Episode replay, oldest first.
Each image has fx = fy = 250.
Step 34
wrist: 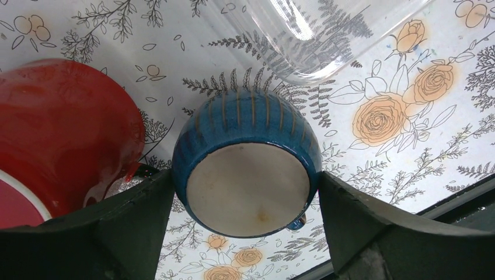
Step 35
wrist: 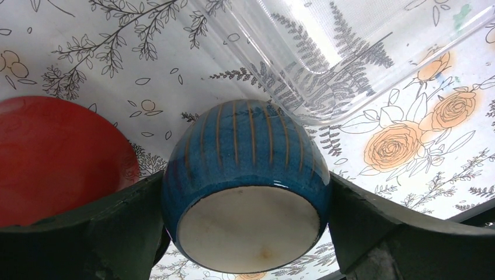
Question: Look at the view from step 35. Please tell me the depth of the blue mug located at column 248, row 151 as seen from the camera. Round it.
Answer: 4 inches

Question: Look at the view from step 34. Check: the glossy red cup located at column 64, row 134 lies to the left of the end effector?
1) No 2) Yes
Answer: 2

